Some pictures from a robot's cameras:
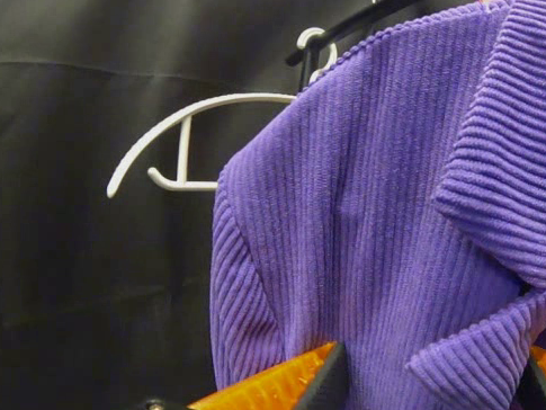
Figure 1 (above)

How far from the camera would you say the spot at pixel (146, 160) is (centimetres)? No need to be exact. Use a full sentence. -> The spot at pixel (146, 160) sits 53 cm from the camera.
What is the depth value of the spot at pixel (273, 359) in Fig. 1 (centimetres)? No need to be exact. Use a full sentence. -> Seen from the camera, the spot at pixel (273, 359) in Fig. 1 lies at a depth of 14 cm.
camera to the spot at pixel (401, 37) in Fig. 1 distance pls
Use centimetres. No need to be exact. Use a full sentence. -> Looking through the camera, the spot at pixel (401, 37) in Fig. 1 is about 10 cm away.
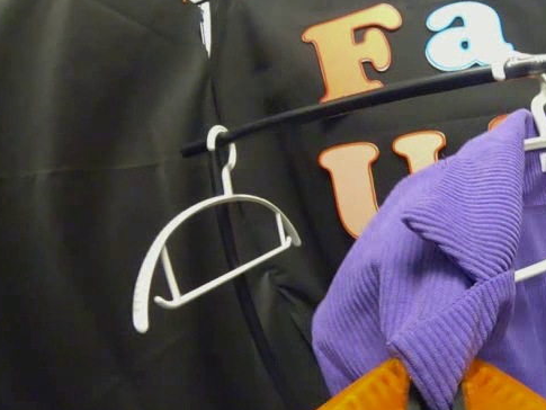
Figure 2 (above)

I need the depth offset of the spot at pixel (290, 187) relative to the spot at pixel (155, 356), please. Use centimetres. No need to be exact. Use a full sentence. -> Along the optical axis, the spot at pixel (290, 187) is offset behind the spot at pixel (155, 356) by 39 cm.
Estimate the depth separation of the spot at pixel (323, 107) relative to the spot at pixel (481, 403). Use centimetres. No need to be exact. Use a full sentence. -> Relative to the camera, the spot at pixel (323, 107) is deeper than the spot at pixel (481, 403) by 25 cm.
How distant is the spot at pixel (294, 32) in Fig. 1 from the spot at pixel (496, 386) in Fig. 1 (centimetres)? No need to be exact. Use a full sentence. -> The direct distance between the spot at pixel (496, 386) in Fig. 1 and the spot at pixel (294, 32) in Fig. 1 works out to 79 cm.
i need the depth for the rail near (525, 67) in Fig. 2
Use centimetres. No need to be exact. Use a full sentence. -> Along the camera's viewing axis, the rail near (525, 67) in Fig. 2 is 21 cm out.
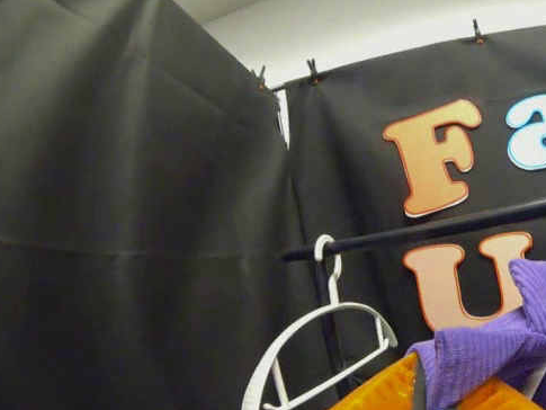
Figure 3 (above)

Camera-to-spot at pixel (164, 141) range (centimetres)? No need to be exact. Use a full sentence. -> The depth of the spot at pixel (164, 141) is 63 cm.
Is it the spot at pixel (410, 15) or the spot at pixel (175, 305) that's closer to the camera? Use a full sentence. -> Looking at the spot at pixel (410, 15) and the spot at pixel (175, 305), the camera sits closer to the spot at pixel (175, 305).
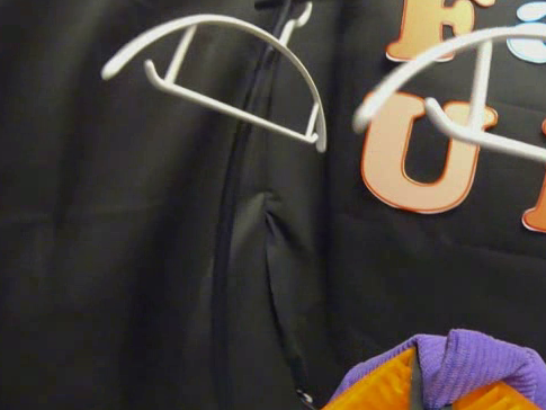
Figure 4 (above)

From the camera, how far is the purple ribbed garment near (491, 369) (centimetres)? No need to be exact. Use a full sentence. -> The range from the camera to the purple ribbed garment near (491, 369) is 9 cm.
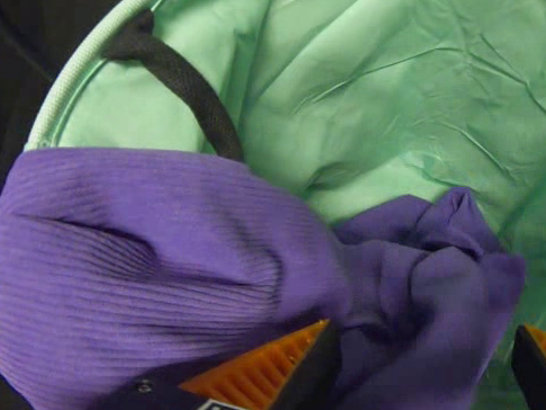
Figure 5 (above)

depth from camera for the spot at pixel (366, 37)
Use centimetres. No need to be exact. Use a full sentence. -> The estimated depth of the spot at pixel (366, 37) from the camera is 21 cm.
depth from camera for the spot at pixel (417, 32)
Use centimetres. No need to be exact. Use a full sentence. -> The depth of the spot at pixel (417, 32) is 22 cm.
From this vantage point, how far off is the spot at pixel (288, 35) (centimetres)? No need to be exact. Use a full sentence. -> The spot at pixel (288, 35) lies at roughly 20 cm from the camera.
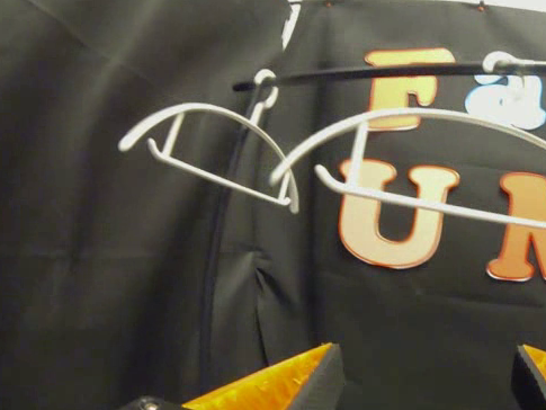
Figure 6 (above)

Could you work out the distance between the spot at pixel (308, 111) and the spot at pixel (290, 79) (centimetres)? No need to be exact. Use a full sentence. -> The vector from the spot at pixel (308, 111) to the spot at pixel (290, 79) has a length of 57 cm.
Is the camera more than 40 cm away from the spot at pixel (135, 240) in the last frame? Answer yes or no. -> Yes
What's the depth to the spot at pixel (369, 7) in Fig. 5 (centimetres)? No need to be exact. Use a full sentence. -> The photo places the spot at pixel (369, 7) in Fig. 5 at a depth of 19 cm.
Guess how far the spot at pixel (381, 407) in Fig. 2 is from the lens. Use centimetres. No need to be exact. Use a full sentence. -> The distance from the camera to the spot at pixel (381, 407) in Fig. 2 is 9 cm.
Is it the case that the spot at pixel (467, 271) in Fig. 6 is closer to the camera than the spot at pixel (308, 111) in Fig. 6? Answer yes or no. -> Yes
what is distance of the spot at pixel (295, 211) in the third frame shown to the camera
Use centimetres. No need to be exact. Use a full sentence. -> From the lens, the spot at pixel (295, 211) in the third frame shown is about 97 cm away.
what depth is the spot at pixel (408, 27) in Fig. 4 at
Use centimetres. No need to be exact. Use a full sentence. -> The camera is separated from the spot at pixel (408, 27) in Fig. 4 by 73 cm.
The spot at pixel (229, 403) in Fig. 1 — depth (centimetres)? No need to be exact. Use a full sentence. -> The camera depth at the spot at pixel (229, 403) in Fig. 1 is 10 cm.
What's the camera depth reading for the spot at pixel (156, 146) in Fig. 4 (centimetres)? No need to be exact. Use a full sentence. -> In camera coordinates, the spot at pixel (156, 146) in Fig. 4 has a depth of 62 cm.
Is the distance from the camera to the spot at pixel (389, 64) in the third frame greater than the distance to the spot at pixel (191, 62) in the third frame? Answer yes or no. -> Yes
